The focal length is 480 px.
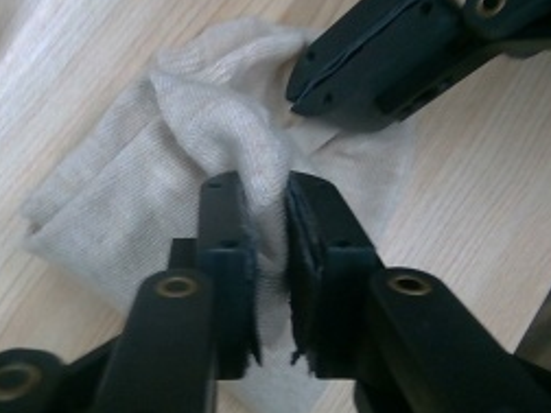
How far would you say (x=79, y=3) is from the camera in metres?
0.127

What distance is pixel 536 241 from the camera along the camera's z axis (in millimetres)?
162

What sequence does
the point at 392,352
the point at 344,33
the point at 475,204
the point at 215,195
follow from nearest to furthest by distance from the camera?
1. the point at 392,352
2. the point at 215,195
3. the point at 344,33
4. the point at 475,204

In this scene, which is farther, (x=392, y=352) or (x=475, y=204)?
(x=475, y=204)

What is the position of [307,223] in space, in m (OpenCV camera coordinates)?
(0.005, 0.003, 0.084)

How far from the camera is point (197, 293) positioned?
6.9 centimetres

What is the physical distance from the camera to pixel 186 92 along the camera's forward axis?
0.089m

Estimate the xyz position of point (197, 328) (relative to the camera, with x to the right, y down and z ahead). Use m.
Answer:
(-0.011, 0.017, 0.063)

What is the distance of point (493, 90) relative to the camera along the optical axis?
15.9 cm

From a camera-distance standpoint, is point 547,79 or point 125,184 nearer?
point 125,184

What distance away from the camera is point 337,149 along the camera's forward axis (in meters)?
0.124

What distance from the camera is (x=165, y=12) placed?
133mm

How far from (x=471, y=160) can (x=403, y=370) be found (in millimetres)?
111

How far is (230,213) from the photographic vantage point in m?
0.080

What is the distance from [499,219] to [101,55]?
0.131 metres

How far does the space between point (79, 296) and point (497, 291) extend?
129mm

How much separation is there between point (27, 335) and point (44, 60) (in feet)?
0.245
